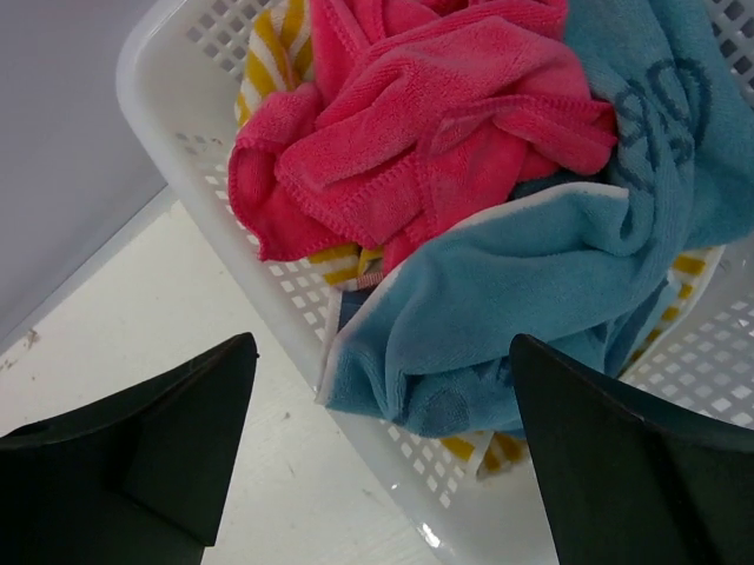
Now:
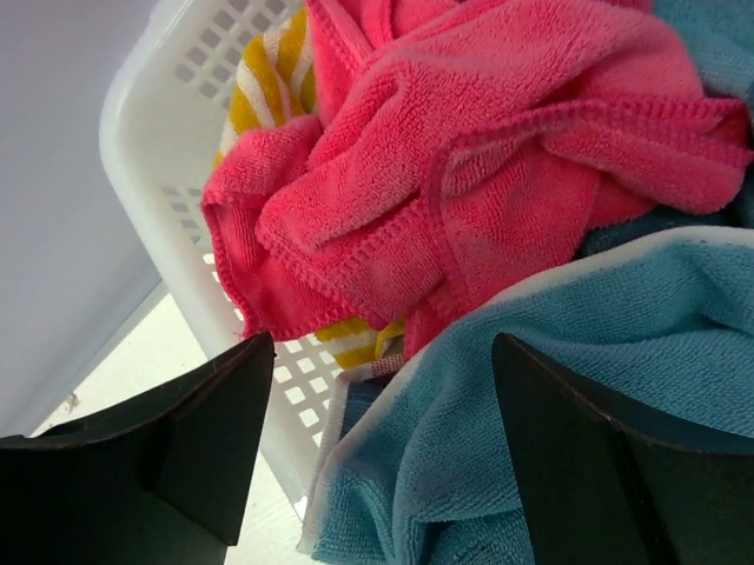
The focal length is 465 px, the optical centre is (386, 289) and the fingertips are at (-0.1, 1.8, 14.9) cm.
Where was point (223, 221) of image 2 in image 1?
[242, 164]
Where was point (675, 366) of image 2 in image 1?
[566, 271]
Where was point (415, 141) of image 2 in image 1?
[413, 113]
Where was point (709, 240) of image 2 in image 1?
[589, 191]
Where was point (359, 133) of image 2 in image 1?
[369, 103]
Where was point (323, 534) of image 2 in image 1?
[335, 389]
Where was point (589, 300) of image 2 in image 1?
[516, 228]
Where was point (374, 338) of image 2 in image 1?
[356, 260]
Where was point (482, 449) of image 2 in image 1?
[444, 328]
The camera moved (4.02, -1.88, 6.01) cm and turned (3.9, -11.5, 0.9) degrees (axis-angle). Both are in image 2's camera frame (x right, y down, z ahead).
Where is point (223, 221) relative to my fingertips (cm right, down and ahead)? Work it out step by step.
In image 1: (242, 164)
Lens distortion: small
Corrected for the turn = (242, 164) rotated by (-3.9, 11.5, -0.9) degrees = (339, 203)
Disparity in x = 339 - 223 = 116 px
Pixels from centre = 339 - 386 = -47 px
Depth = (focal length * move right - pixels from centre * move ahead) / disparity = (465 * 4.02 - (-47) * 6.01) / 116 = (1869.3 - (-282.47)) / 116 = 2151.77 / 116 = 18.5 cm
Right of the camera = (x - centre x) * depth / focal length = (223 - 386) * 18.5 / 465 = -6.5 cm
Down from the camera = (y - centre y) * depth / focal length = (221 - 289) * 18.5 / 465 = -2.7 cm
Offset = (right, down, depth) - fingertips = (-6.5, -2.7, 18.5) - (-0.1, 1.8, 14.9) = (-6.4, -4.5, 3.6) cm
Between the fingers? no
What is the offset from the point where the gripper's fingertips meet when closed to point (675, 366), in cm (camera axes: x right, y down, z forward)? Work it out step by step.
In image 1: (566, 271)
Lens distortion: small
Corrected for the turn = (566, 271) rotated by (-3.9, 11.5, -0.9) degrees = (684, 299)
Disparity in y = 299 - 366 = -67 px
Pixels from centre = 299 - 289 = 10 px
Depth = (focal length * move down - pixels from centre * move ahead) / disparity = (465 * (-1.88) - 10 * 6.01) / (-67) = (-874.2 - 60.1) / (-67) = -934.3 / (-67) = 13.9 cm
Right of the camera: about 8.8 cm
Down from the camera: about 2.3 cm
Offset = (right, down, depth) - fingertips = (8.8, 2.3, 13.9) - (-0.1, 1.8, 14.9) = (8.9, 0.5, -1.0) cm
Between the fingers? no
